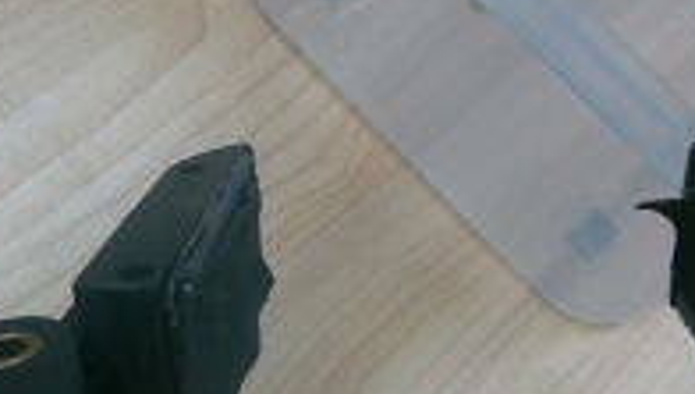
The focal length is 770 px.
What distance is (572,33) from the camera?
0.462 ft

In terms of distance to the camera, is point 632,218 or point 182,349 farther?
point 632,218

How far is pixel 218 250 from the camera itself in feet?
0.28

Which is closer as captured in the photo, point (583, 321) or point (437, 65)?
point (583, 321)

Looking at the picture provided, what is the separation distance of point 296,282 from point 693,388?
12.5 centimetres

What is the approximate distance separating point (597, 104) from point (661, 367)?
0.12 metres

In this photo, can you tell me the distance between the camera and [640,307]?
232 millimetres

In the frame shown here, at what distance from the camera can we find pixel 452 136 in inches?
9.62

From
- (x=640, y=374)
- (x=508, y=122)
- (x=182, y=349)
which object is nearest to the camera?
(x=182, y=349)

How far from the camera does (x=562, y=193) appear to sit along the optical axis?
0.24 metres

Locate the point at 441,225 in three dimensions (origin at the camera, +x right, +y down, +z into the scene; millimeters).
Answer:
(29, 9, 234)

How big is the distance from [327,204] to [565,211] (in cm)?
7.5

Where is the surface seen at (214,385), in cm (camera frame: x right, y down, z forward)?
(-1.4, 2.1, 8.6)

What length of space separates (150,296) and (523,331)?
6.61 inches

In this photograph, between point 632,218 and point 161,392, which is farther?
point 632,218

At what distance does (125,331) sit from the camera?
7.7 cm

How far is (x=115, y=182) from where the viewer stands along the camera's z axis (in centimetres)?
22.6

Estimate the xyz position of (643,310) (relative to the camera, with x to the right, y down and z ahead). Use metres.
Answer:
(0.092, 0.035, 0.232)

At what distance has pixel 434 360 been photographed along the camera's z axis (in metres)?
0.22

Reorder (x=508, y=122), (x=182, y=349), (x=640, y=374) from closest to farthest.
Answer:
(x=182, y=349)
(x=640, y=374)
(x=508, y=122)

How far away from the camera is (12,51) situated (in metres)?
0.24

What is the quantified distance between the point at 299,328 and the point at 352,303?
0.02 meters

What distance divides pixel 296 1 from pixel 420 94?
49 millimetres
